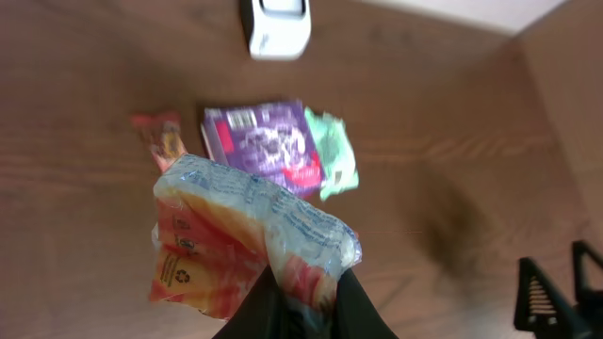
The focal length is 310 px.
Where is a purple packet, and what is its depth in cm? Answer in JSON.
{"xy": [258, 136], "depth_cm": 35.8}
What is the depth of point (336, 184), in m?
0.408
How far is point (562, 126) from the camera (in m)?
0.778
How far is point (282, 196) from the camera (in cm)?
9.7
